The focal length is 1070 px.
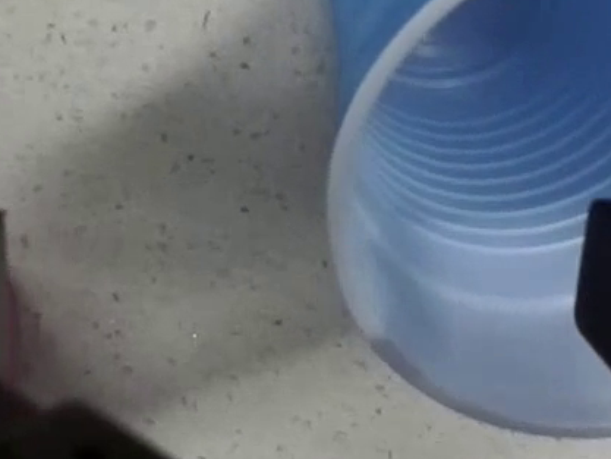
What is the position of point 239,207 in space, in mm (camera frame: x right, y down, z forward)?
(-19, -6, 304)

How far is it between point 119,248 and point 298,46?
3.06 inches

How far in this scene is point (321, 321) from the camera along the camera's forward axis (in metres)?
0.327

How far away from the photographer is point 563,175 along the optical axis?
242 mm

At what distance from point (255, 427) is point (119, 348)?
0.051 meters

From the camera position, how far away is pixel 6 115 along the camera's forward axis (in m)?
0.281

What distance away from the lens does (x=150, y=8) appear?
271mm

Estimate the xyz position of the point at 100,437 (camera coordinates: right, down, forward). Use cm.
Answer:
(-1.8, 1.8, 9.5)

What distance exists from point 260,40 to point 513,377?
12.1 centimetres

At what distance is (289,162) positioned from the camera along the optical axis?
29.9cm

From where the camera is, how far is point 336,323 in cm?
32.7

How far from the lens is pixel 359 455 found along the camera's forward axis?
0.352 metres

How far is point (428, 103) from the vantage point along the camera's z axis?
0.918 feet

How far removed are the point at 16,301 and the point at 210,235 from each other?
61mm

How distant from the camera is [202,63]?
0.281 m

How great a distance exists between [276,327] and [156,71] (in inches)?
3.50

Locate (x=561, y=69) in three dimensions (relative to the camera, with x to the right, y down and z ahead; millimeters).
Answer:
(58, -37, 262)
